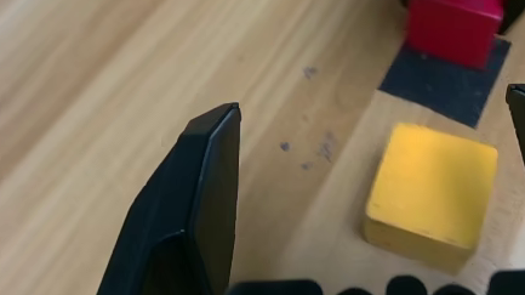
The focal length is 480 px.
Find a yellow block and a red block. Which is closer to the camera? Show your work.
Yellow block: at (428, 200), depth ~ 16.2 cm
Red block: at (455, 3), depth ~ 20.5 cm
Compare the depths: 16.2 < 20.5
Answer: yellow block
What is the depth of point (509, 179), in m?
0.20
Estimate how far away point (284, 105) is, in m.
0.23
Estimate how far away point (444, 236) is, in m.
0.15
